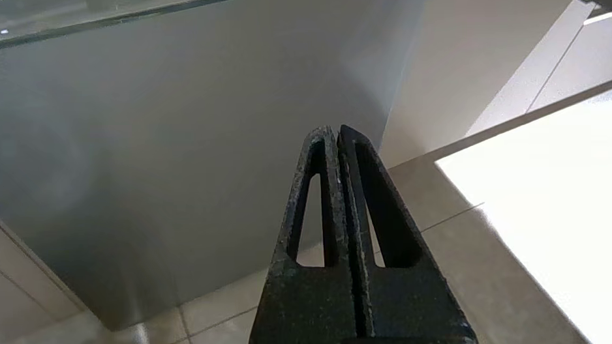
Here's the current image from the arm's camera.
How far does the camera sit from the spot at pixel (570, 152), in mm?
1160 millimetres.
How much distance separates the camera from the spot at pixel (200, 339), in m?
0.907 metres.
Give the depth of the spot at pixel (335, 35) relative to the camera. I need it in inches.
19.6 inches.
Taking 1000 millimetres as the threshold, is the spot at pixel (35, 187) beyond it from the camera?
No.
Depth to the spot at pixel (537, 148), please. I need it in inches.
46.0 inches.
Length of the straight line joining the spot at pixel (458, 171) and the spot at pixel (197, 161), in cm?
80.4 centimetres.
